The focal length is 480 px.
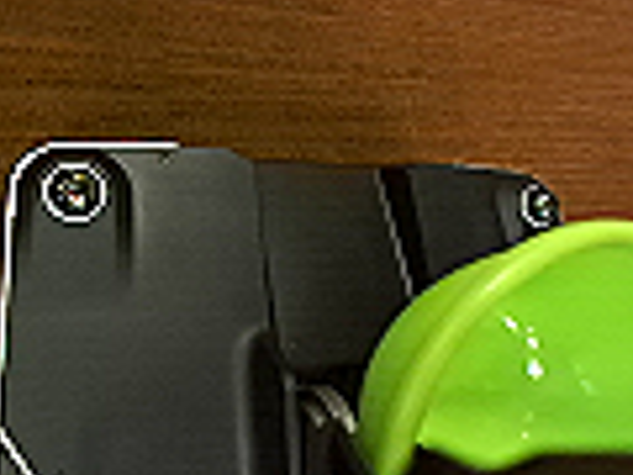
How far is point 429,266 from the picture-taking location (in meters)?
0.56

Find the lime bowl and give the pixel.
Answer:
[545, 350]

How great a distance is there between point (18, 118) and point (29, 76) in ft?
0.22

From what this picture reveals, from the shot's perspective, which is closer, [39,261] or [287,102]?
[39,261]

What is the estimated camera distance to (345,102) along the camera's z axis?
0.88m

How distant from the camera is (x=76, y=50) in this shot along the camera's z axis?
0.71 metres

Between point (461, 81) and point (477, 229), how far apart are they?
19.65 inches

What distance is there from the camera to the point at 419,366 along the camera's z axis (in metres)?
0.12

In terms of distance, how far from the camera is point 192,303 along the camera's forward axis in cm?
42.9

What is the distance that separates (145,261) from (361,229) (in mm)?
263

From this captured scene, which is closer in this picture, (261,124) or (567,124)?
(261,124)

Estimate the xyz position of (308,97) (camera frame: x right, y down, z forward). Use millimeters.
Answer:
(-16, -250, 856)

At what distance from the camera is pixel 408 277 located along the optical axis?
1.876 feet

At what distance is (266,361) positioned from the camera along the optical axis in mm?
419

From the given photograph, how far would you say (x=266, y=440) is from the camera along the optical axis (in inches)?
15.71

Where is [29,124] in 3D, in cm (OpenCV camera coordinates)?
(-42.3, -16.7, 67.0)

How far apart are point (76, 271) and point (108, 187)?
0.08 meters

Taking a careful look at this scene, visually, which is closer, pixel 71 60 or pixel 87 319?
pixel 87 319
